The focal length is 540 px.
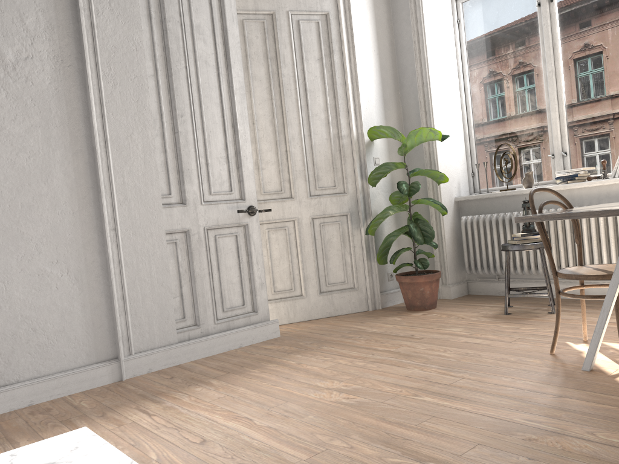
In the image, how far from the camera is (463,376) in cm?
272

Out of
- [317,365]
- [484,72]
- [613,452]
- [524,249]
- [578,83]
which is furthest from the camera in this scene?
[484,72]

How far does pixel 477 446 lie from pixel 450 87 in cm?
395

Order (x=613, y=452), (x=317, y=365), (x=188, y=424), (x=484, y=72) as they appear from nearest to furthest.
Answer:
(x=613, y=452)
(x=188, y=424)
(x=317, y=365)
(x=484, y=72)

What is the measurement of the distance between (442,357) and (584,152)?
246cm

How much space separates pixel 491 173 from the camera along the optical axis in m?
5.12

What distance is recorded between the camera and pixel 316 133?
15.4 ft

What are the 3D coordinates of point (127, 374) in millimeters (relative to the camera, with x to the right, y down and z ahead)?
(-1141, 866, 3357)

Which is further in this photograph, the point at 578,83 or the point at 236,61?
the point at 578,83

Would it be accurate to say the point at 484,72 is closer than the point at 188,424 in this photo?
No

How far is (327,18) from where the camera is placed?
4.73m

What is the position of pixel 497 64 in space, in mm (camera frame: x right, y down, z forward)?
(1740, -1593, 4955)

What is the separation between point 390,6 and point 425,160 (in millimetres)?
1553

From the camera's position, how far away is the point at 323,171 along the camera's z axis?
15.5ft

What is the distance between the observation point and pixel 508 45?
4.86 meters

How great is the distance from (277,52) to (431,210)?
1989 millimetres

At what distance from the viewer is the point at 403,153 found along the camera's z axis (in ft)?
15.2

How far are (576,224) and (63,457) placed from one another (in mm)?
2873

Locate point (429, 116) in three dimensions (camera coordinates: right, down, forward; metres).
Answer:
(1.11, -1.11, 4.97)

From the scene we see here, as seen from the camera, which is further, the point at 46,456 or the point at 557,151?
the point at 557,151

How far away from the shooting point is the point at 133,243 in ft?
11.3

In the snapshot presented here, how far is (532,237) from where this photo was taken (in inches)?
160

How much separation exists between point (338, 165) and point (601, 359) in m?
2.68
